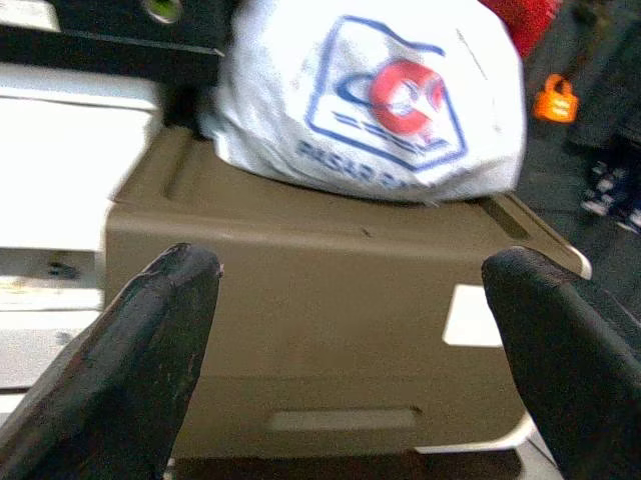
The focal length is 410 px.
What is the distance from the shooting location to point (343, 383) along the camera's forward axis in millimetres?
326

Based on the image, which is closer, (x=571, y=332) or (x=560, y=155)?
(x=571, y=332)

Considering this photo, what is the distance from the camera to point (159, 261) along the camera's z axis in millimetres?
83

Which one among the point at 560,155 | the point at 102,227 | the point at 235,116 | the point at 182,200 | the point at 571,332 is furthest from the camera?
the point at 560,155

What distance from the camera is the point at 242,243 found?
27.6cm

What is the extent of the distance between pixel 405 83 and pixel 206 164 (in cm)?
18.9

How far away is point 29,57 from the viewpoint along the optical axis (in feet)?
1.059

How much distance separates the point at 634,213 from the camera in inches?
33.36

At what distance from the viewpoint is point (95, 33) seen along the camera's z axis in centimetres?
32.0

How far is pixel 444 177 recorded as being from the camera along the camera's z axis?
36.5cm

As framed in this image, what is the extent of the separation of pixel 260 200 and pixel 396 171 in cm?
12.0

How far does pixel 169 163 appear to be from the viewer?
1.115ft

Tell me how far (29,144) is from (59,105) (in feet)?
0.139

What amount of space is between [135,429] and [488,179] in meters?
0.403

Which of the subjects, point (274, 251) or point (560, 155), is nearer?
point (274, 251)

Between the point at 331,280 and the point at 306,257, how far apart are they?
25 mm

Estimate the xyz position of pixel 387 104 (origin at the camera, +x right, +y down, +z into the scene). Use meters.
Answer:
(0.056, -0.110, 0.335)

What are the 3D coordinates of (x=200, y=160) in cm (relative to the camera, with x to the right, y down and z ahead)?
(-11.1, -7.2, 37.9)

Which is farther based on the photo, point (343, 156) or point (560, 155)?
point (560, 155)

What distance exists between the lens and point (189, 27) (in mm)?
333

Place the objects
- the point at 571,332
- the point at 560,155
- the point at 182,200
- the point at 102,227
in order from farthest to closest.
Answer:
the point at 560,155 > the point at 182,200 > the point at 102,227 > the point at 571,332

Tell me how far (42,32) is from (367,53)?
254 mm

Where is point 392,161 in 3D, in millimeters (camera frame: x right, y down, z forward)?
(64, -66, 354)
